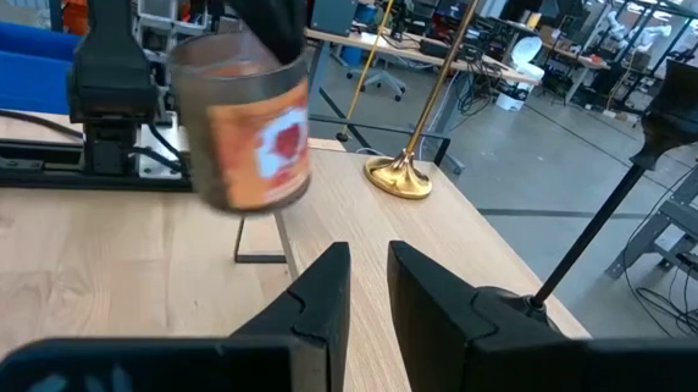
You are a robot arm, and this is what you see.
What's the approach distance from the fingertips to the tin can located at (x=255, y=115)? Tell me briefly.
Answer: About 0.112 meters.
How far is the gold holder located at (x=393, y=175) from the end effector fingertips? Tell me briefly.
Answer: My estimate: 0.263 meters.
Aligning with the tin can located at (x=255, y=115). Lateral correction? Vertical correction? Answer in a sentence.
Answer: It needs 0.049 meters to the left and 0.019 meters up.
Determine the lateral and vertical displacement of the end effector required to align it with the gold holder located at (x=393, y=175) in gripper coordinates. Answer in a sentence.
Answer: To line the gripper up with the gold holder located at (x=393, y=175) in its own frame, it should move 0.049 meters to the right and 0.062 meters down.
